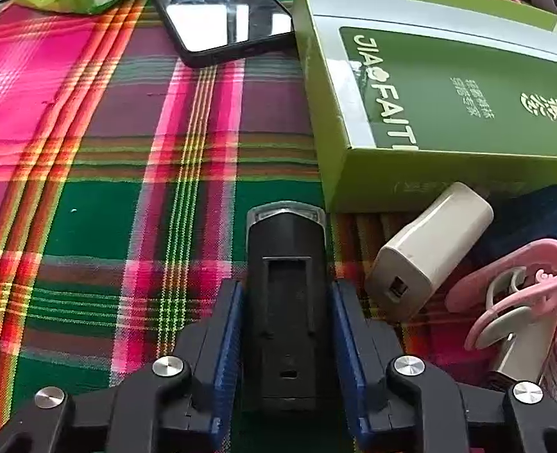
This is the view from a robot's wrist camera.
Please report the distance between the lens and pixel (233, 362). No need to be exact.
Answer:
About 10 centimeters.
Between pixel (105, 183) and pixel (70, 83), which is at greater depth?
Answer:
Pixel (70, 83) is further.
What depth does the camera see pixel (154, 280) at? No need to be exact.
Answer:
13 centimeters, roughly.
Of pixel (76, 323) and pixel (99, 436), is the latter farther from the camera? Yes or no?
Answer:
no
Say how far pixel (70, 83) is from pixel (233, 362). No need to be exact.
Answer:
Around 18 centimeters.
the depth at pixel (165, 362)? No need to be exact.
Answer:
About 8 centimeters.
